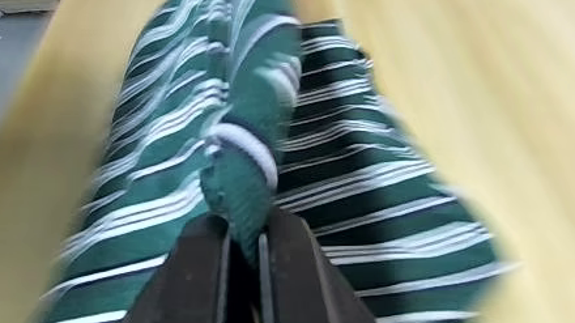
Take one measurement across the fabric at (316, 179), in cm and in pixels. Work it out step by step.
Real size: about 21.4 cm
Endpoints: (115, 110), (488, 239)
Size in the image = sqrt((488 - 115)^2 + (239 - 110)^2) = 395 px
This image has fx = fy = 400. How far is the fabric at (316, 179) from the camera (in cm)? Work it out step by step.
Depth = focal length * real size / size in the image = 400 * 21.4 / 395 = 21.7 cm
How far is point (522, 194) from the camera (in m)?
0.20
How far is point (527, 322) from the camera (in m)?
0.16
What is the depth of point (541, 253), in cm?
18.0
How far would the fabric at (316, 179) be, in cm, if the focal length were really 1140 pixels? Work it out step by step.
Depth = focal length * real size / size in the image = 1140 * 21.4 / 395 = 61.8 cm
